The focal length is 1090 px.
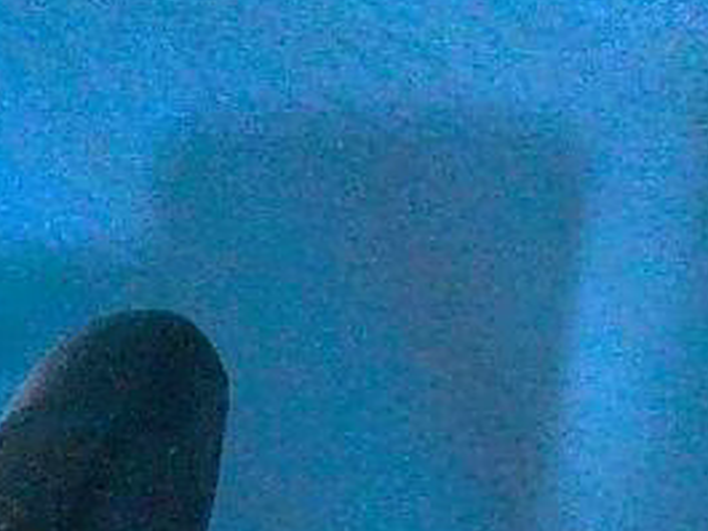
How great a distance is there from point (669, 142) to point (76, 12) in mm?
59

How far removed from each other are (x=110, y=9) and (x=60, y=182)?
0.019 m

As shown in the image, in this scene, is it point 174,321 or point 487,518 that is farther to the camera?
point 487,518

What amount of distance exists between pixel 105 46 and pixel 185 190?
0.016m

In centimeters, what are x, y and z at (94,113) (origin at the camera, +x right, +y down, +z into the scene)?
(-2.6, -1.5, 11.4)

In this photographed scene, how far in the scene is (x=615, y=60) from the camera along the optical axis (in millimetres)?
101

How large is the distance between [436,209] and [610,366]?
2.5cm

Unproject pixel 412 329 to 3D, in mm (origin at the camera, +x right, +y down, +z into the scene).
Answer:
(6, 7, 115)

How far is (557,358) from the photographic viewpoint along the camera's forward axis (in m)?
0.113

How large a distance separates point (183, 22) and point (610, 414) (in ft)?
0.196

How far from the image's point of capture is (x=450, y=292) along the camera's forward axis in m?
0.113

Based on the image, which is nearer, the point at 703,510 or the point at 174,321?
the point at 174,321

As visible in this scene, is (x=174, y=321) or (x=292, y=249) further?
(x=292, y=249)

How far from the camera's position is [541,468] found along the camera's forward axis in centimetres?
11.8

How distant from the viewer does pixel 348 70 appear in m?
0.107

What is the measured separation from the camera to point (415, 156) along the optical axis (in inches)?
4.28

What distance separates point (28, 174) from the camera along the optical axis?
0.117m

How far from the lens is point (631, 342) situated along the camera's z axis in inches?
4.39

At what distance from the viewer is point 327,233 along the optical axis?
0.372ft

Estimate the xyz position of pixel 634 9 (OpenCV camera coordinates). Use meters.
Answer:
(0.026, -0.024, 0.099)
